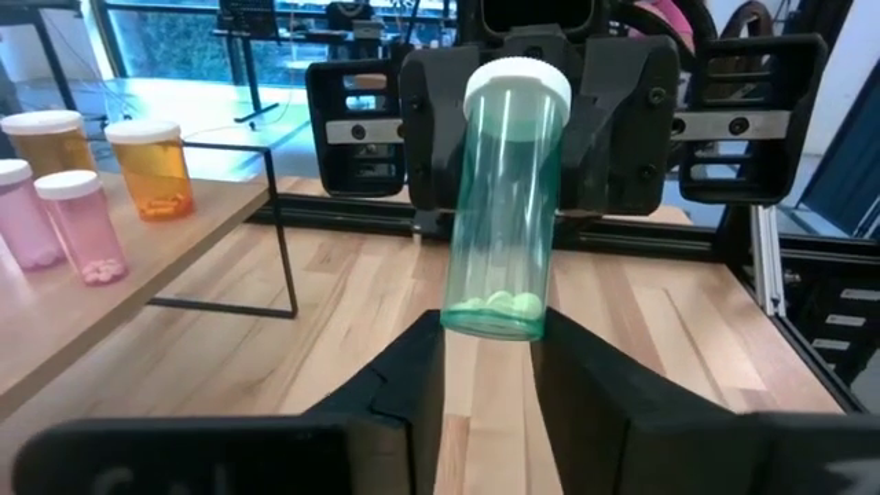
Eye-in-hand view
Would a student be correct in claiming the camera is closer to the white cap located at [72, 184] than to the teal medicine bottle located at [517, 94]?
A) no
B) yes
A)
Facing the camera, which way do I nudge the white cap located at [72, 184] so it gets nearer the teal medicine bottle located at [517, 94], my left or right?
A) left
B) right
A)
If the teal medicine bottle located at [517, 94] and the white cap located at [72, 184] swapped places, on which side of the white cap located at [72, 184] would the teal medicine bottle located at [517, 94] then be in the image, left or right?
A) left
B) right
A)
